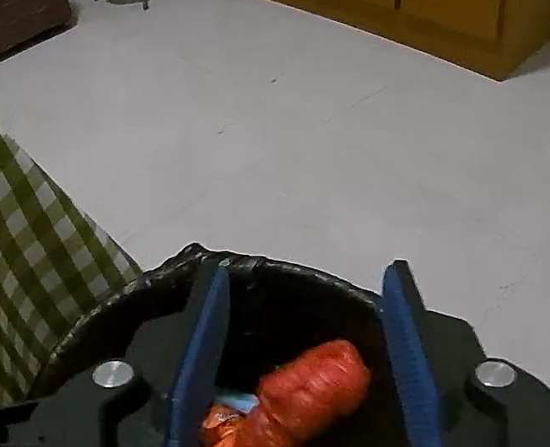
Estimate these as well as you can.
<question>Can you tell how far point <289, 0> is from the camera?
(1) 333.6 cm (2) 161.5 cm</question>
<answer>2</answer>
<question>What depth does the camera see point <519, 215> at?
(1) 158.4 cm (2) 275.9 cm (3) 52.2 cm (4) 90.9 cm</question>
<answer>4</answer>
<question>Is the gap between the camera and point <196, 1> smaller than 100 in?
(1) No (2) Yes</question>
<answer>2</answer>
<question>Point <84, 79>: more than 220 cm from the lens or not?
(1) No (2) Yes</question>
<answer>1</answer>
